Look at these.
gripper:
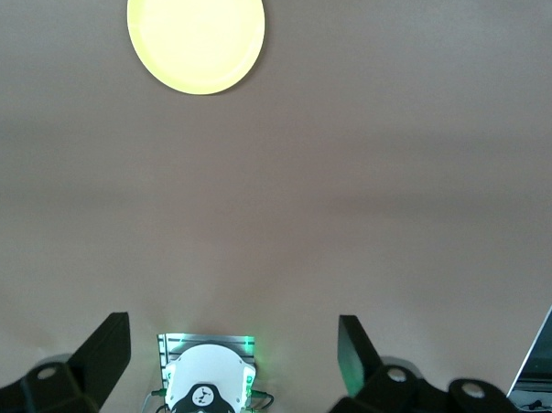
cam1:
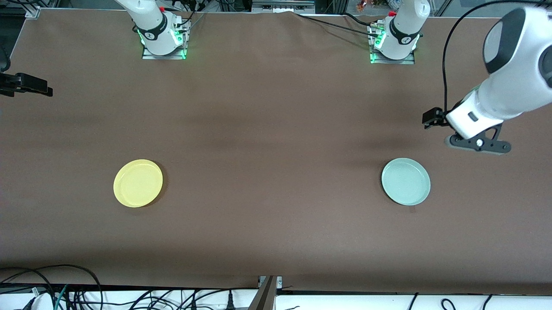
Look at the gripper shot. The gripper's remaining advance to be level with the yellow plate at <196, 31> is thirty-six centimetres.
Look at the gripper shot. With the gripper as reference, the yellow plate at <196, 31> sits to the left.
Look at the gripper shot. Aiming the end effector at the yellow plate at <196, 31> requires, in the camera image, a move up.
